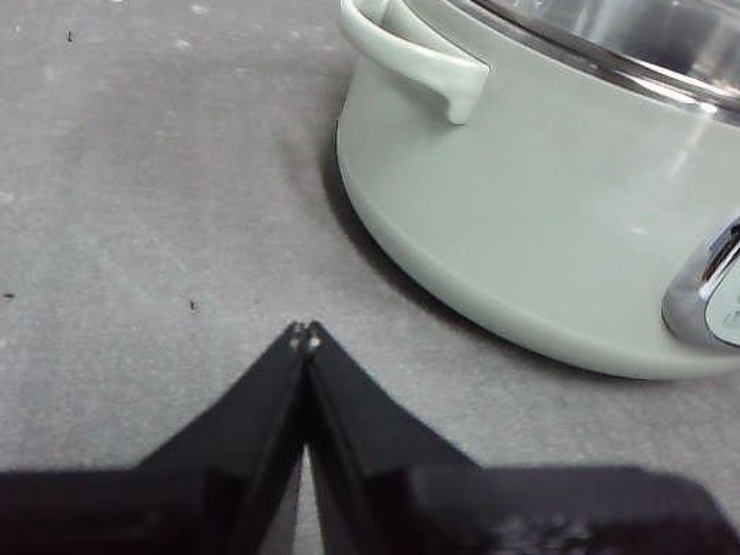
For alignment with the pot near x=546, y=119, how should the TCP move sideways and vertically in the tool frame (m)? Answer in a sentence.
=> Pointing the fingers straight at the pot near x=546, y=119 calls for a shift of 0.084 m right and 0.023 m up.
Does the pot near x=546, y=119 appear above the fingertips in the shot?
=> Yes.
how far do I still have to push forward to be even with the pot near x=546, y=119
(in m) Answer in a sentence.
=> The along-axis distance from the fingertips to the pot near x=546, y=119 works out to 0.108 m.
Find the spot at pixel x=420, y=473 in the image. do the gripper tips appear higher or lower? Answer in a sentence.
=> The gripper tips are higher in the image.
